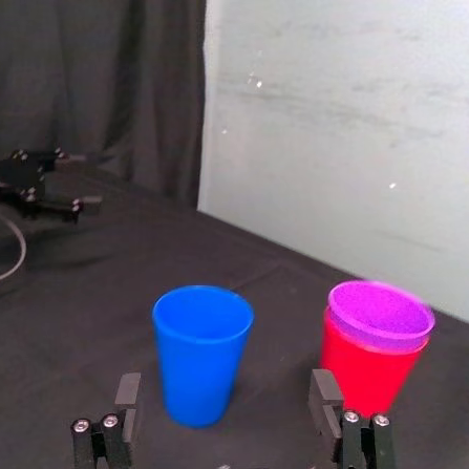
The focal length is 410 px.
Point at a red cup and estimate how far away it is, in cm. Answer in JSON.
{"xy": [367, 374], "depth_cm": 25.5}
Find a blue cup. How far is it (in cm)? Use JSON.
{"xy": [203, 352], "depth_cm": 24.4}
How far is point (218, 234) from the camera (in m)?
0.59
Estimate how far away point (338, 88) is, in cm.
74.4
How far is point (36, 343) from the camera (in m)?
0.35
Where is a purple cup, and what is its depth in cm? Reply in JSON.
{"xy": [380, 314], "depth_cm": 29.7}
